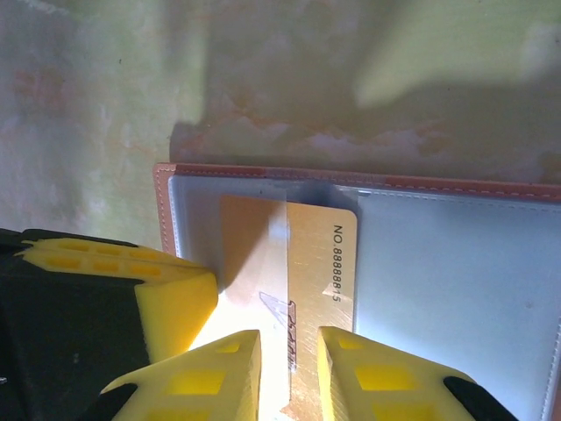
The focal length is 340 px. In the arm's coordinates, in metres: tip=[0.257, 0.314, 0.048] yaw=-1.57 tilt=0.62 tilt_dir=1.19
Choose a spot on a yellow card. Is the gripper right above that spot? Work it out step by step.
Yellow card: pixel (320, 253)
Spot straight below the gripper: (329, 307)
Offset right in the image ~ -0.003 m
Offset up in the image ~ 0.018 m
Image right, in the arm's axes = (cos(yaw), sin(yaw)) = (cos(-1.57), sin(-1.57)) = (0.001, -1.000)
Image up, in the arm's axes = (-sin(yaw), cos(yaw)) = (1.000, 0.001)
Move = offset right * image right + offset up * image up = -0.003 * (0.001, -1.000) + 0.018 * (1.000, 0.001) = (0.018, 0.003) m
New position = tip + move = (0.257, 0.314) + (0.018, 0.003) = (0.275, 0.317) m
Length of the move = sqrt(0.018**2 + 0.003**2) = 0.018 m
Lined up (within 0.02 m)? 0.018 < 0.02, so yes
